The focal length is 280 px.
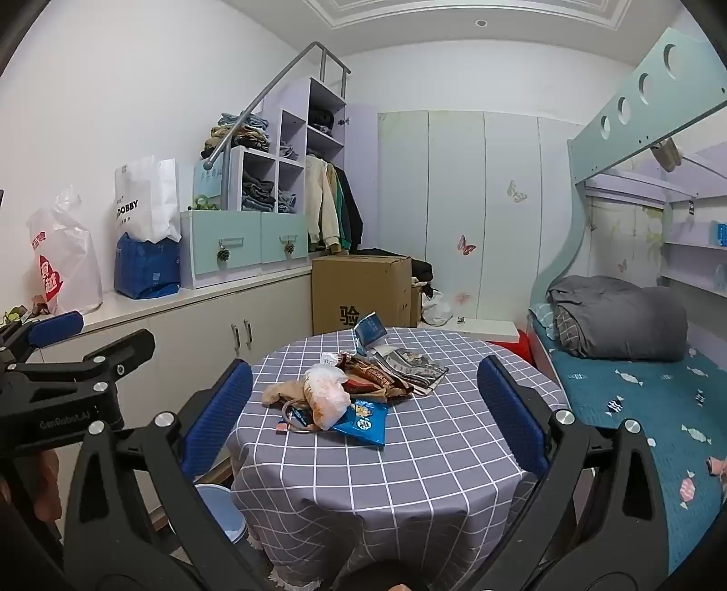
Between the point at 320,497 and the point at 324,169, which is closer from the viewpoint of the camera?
the point at 320,497

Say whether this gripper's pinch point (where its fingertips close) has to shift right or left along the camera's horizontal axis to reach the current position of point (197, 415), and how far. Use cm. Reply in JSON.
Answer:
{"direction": "left", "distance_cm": 5.3}

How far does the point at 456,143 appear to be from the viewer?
169.0 centimetres

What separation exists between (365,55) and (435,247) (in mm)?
1752

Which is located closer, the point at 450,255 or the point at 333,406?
the point at 333,406

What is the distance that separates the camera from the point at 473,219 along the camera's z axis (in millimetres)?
1738

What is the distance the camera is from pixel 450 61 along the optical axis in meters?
1.59

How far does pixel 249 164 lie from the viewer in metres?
1.20

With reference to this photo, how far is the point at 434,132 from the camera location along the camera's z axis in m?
1.73

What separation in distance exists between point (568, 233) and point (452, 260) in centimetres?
85.2

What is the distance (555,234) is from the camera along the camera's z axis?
152.8 centimetres

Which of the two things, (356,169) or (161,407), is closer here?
(161,407)

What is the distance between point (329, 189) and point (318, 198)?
0.10 meters

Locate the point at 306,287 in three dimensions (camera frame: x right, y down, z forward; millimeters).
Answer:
(-306, 34, 1416)

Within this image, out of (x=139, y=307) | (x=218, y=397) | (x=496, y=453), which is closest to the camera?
(x=218, y=397)

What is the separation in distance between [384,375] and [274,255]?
3.428ft

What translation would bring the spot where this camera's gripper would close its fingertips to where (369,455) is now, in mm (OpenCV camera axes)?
(3, 174, 160)

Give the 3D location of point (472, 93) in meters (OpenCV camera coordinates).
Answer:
(0.770, -1.346, 1.583)

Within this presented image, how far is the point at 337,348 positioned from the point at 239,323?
0.57 m

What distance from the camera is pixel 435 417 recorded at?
14.26 inches

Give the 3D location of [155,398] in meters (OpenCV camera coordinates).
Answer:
(-0.653, 0.365, 0.630)

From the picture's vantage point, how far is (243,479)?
26.9cm

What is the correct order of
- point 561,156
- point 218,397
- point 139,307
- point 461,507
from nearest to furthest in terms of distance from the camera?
1. point 218,397
2. point 461,507
3. point 139,307
4. point 561,156

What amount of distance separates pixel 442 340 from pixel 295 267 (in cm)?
100.1

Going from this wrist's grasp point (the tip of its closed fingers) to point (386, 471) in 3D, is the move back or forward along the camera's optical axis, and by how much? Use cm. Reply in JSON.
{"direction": "forward", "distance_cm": 13.1}

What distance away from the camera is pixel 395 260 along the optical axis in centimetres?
132.6

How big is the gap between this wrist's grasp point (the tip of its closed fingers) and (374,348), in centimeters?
38.2
